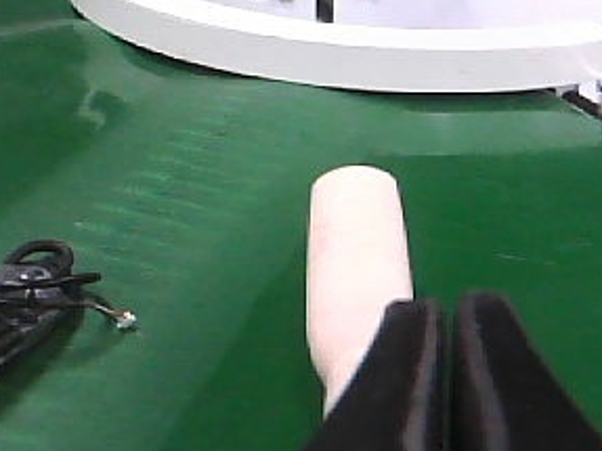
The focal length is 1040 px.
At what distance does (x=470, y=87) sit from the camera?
688 mm

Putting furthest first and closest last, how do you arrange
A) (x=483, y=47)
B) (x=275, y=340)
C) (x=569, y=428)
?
(x=483, y=47), (x=275, y=340), (x=569, y=428)

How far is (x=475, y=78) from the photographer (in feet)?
2.255

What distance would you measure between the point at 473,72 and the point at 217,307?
295mm

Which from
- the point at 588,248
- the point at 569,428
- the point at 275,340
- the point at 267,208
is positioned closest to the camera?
the point at 569,428

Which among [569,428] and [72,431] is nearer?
[569,428]

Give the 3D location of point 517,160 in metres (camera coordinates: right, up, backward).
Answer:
(0.127, 0.037, -0.609)

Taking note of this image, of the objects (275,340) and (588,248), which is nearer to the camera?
(275,340)

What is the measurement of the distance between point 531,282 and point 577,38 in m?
0.278

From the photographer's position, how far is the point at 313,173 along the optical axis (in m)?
0.589

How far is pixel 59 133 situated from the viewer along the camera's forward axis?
632 millimetres

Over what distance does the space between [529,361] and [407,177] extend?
0.491 metres

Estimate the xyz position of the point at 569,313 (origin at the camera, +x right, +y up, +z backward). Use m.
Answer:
(0.120, -0.040, -0.465)

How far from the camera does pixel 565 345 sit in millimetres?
443

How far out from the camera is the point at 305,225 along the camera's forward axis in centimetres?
53.6

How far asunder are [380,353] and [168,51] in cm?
65.7

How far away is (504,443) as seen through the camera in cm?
8.6

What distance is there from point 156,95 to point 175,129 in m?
0.056

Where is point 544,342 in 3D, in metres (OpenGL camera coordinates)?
(0.104, -0.051, -0.445)

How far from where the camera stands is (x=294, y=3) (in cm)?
116.9

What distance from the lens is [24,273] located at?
1.478ft

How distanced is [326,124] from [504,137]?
0.365ft

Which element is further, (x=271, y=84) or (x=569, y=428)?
(x=271, y=84)
